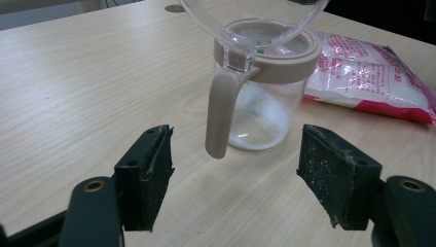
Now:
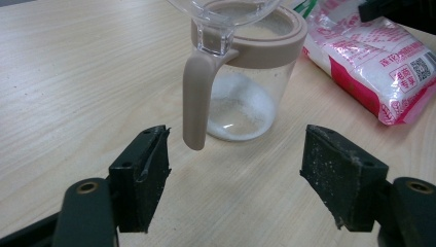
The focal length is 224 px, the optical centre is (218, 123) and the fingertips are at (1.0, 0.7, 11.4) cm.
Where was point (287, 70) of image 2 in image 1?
[302, 85]
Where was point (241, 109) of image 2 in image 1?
[256, 120]
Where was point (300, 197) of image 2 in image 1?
[316, 204]
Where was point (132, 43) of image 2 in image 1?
[151, 57]
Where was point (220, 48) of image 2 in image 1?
[244, 66]
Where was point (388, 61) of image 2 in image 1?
[398, 75]
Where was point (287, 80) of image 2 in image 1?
[302, 94]
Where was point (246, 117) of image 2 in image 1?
[261, 128]
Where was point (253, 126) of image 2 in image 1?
[268, 136]
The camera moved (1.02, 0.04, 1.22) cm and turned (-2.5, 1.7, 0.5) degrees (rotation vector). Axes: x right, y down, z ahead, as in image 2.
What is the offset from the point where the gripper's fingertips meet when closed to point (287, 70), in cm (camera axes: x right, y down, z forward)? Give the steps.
In image 1: (302, 85)
Lens distortion: small
Corrected for the turn = (302, 85) rotated by (2.5, -1.7, -0.5) degrees = (295, 75)
Shift in x = 295 - 287 = 8 px, too small to triangulate
Depth ≈ 15.0 cm
Right of the camera = (x - centre x) · depth / focal length = (287 - 218) · 15.0 / 224 = 4.6 cm
Down from the camera = (y - centre y) · depth / focal length = (70 - 123) · 15.0 / 224 = -3.5 cm
Offset = (right, down, depth) - fingertips = (4.6, -3.5, 15.0) - (1.0, 0.7, 11.4) = (3.6, -4.2, 3.6) cm
Would the fingertips close on that exact spot? no
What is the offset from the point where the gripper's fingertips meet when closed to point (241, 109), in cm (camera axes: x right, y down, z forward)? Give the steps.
In image 1: (256, 120)
Lens distortion: small, but the shift is too small to rely on once the turn is undone
Depth ≈ 17.1 cm
Right of the camera = (x - centre x) · depth / focal length = (241 - 218) · 17.1 / 224 = 1.8 cm
Down from the camera = (y - centre y) · depth / focal length = (109 - 123) · 17.1 / 224 = -1.1 cm
Offset = (right, down, depth) - fingertips = (1.8, -1.1, 17.1) - (1.0, 0.7, 11.4) = (0.8, -1.8, 5.7) cm
Would the fingertips close on that exact spot? no
